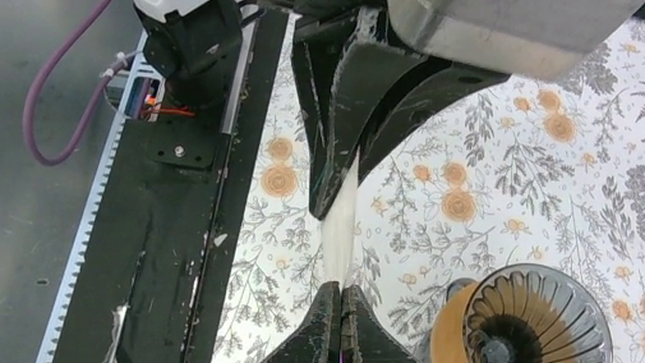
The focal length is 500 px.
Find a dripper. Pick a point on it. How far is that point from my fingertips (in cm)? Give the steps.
Where the fingertips would meet: pixel (340, 297), depth ~ 14.9 cm
Dripper: pixel (531, 329), depth ~ 40.4 cm
Ahead = object depth - fingertip depth = 40.4 - 14.9 = 25.5 cm
Right of the fingertips ~ 15.1 cm
Down from the fingertips ~ 5.6 cm
Straight-line distance = sqrt(ahead**2 + right**2 + down**2) = sqrt(25.5**2 + 15.1**2 + 5.6**2) = 30.2 cm
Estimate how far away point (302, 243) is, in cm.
52.7
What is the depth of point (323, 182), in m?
0.222
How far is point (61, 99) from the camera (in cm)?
55.2
